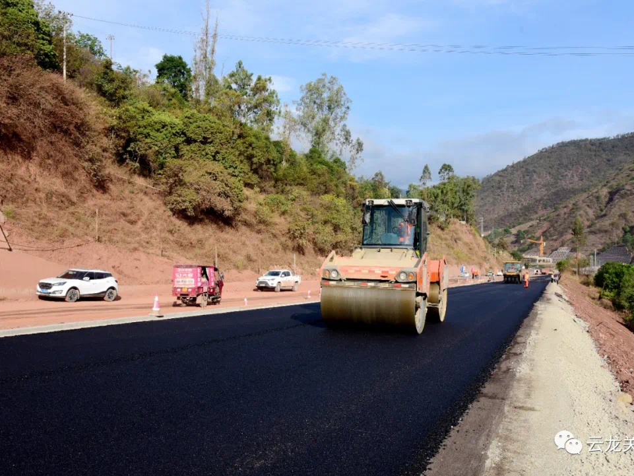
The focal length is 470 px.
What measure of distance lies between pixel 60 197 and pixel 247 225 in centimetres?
1479

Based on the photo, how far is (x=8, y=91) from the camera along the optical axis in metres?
27.1

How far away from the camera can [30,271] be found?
22.0 m

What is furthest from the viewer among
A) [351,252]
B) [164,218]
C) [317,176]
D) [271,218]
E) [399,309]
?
[317,176]

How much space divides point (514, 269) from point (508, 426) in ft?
173

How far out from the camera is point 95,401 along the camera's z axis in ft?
19.8

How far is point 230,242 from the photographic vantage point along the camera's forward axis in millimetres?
36301

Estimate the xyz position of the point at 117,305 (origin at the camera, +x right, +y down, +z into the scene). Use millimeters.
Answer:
(-8597, 2902, 20424)

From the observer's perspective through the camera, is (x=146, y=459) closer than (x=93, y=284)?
Yes

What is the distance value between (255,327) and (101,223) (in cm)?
2038

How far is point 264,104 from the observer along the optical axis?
50691 mm

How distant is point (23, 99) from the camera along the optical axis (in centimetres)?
2797

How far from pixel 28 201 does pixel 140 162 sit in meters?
11.6

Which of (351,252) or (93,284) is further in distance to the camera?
(93,284)

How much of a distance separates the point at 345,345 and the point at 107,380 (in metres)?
4.83

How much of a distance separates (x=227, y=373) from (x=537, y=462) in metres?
4.73

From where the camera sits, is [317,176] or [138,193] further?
[317,176]

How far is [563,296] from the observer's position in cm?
3288

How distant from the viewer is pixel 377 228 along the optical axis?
12608 millimetres

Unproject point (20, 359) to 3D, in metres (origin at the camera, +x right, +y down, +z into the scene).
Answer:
(-5.21, 2.13, 8.33)

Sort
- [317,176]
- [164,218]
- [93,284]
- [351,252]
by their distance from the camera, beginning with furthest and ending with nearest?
[317,176] > [164,218] > [93,284] > [351,252]

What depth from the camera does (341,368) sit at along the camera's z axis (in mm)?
8049

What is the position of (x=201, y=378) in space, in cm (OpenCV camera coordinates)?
(-177, 216, 724)
